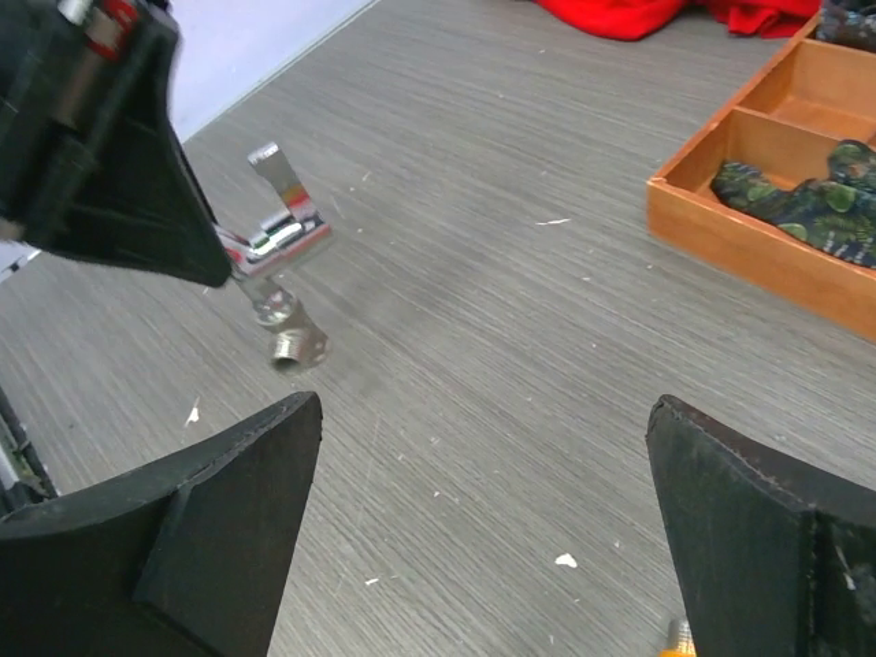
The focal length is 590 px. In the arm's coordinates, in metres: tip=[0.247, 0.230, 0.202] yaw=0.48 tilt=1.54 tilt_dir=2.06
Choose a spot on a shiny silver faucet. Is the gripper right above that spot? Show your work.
Shiny silver faucet: pixel (294, 232)
Spot straight below the gripper: (571, 596)
Offset right in the image ≈ -0.110 m
Offset up in the image ≈ 0.148 m
Image right, in the arm's axes = (cos(yaw), sin(yaw)) = (cos(0.48), sin(0.48)) = (0.887, 0.462)
Image up, in the arm's axes = (-sin(yaw), cos(yaw)) = (-0.462, 0.887)
Move = offset right × image right + offset up × image up = -0.110 × (0.887, 0.462) + 0.148 × (-0.462, 0.887) = (-0.166, 0.080) m
Goal = tip + move = (0.247, 0.230) + (-0.166, 0.080) = (0.081, 0.310) m
Distance to move = √((-0.166)² + 0.080²) = 0.184 m
Lined up (within 0.02 m)? 0.184 ≥ 0.02, so no
